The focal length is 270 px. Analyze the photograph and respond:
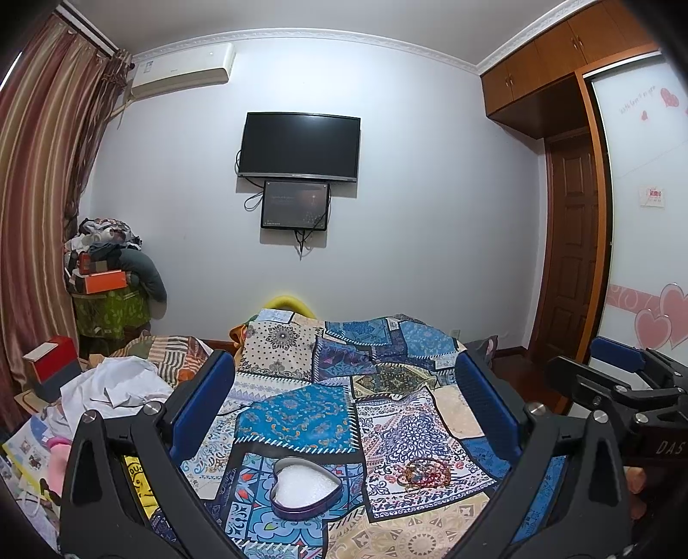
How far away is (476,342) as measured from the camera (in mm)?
1771

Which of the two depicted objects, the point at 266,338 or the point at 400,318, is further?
the point at 400,318

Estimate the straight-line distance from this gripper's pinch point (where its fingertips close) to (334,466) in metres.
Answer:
0.345

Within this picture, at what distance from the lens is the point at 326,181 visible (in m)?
1.548

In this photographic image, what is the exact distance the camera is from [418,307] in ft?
6.002

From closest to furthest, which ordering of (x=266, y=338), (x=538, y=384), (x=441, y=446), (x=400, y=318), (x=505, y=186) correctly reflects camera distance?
(x=441, y=446) < (x=266, y=338) < (x=400, y=318) < (x=538, y=384) < (x=505, y=186)

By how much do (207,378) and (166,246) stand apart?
1.849 m

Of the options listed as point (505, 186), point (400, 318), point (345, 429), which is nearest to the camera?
point (345, 429)

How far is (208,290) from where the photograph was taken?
1593 millimetres

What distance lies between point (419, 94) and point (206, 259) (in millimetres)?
1925

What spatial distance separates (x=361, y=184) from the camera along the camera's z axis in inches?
64.24

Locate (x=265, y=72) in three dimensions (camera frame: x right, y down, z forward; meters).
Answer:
(-0.568, -1.457, 1.397)

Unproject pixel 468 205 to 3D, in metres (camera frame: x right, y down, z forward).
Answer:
(0.910, -0.531, 1.761)

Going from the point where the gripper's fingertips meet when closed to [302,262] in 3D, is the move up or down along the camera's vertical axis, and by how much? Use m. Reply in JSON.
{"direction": "up", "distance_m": 0.133}

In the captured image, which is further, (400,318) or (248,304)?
(248,304)

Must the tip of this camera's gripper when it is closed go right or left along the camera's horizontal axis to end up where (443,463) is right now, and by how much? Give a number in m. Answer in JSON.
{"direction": "right", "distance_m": 0.147}

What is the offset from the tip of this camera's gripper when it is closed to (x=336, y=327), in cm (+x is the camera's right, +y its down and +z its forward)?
(-3.6, 16.1, 90.4)

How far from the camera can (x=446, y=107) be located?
162.2 cm

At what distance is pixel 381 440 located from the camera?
400mm

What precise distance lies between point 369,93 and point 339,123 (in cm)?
38.1

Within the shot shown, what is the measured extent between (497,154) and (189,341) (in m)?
2.444

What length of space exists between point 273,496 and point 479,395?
1.079 ft

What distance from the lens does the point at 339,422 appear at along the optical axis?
454 mm

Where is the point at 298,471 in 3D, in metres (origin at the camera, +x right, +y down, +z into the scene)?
(-0.069, 0.287, 0.310)

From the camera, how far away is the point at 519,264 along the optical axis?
191.5cm

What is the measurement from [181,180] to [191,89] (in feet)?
2.435

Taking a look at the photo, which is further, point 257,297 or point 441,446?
point 257,297
